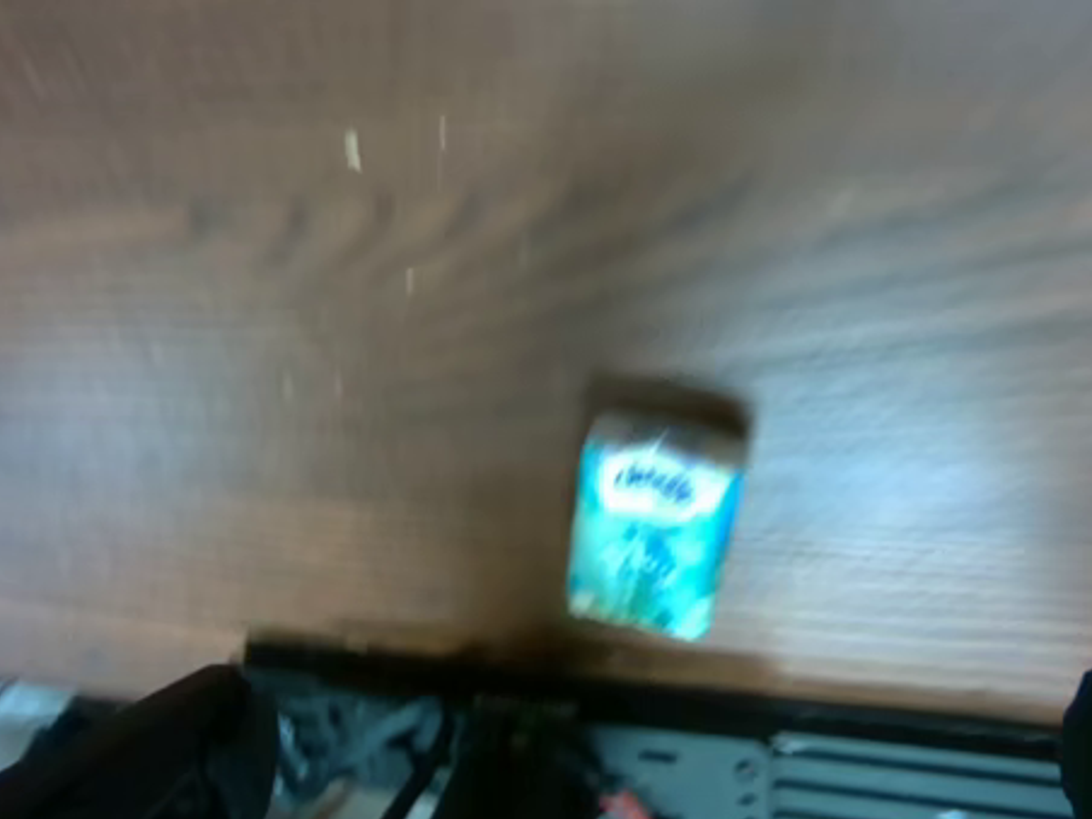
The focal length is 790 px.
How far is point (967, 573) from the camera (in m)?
0.27
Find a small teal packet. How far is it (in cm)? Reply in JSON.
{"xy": [663, 469], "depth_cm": 24.4}
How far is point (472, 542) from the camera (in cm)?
31.4
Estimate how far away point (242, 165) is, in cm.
25.2
